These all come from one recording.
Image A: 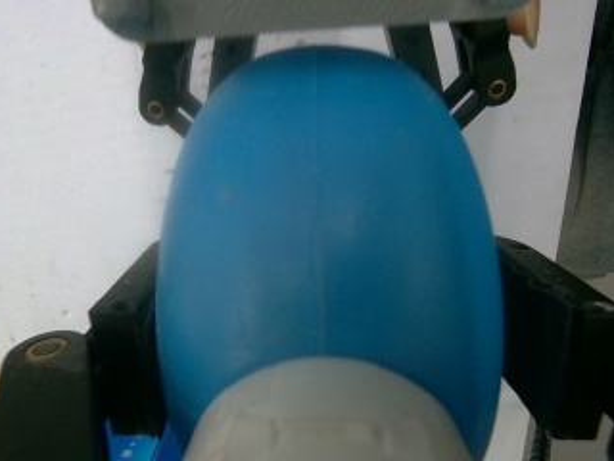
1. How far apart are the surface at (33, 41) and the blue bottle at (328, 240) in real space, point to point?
337 mm
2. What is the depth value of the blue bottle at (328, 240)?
58 mm
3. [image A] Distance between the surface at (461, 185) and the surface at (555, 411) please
44 mm
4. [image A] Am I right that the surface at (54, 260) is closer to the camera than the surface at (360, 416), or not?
no
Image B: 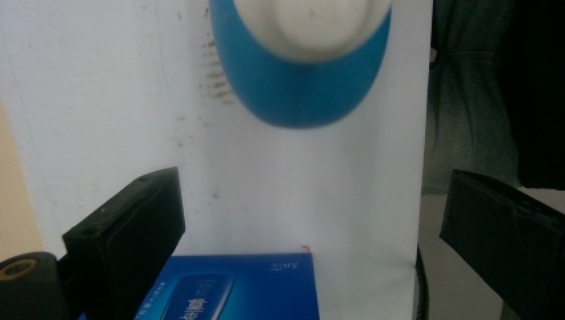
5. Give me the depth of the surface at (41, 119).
348 mm
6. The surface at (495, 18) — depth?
397 mm
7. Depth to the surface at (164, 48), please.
326 mm
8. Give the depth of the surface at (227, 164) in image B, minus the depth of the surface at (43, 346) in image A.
291 mm
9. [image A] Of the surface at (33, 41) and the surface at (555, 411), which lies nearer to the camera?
the surface at (555, 411)
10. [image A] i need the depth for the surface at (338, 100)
62 mm
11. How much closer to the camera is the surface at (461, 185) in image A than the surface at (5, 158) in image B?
312 mm
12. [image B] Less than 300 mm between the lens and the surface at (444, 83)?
no
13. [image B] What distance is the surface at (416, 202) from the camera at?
364 mm
